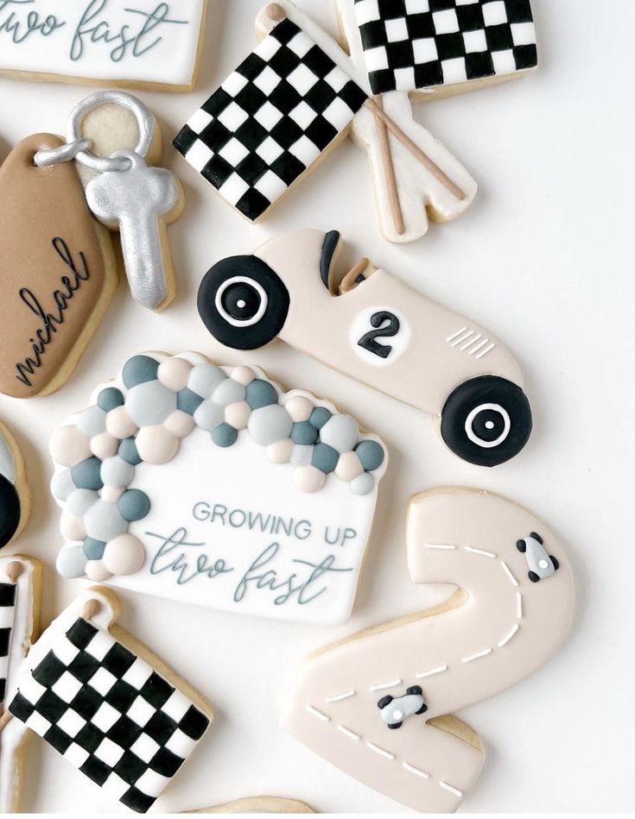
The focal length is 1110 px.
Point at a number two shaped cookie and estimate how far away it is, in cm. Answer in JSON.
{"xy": [437, 654], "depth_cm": 31.7}
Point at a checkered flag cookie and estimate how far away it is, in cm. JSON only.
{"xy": [270, 119], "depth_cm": 31.4}
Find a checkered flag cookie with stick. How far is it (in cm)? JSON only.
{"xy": [109, 712], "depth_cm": 31.9}
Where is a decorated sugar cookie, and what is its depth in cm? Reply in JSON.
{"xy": [217, 490], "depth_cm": 31.7}
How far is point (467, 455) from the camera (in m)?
0.312
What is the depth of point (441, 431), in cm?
31.5
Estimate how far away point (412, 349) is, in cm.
31.3
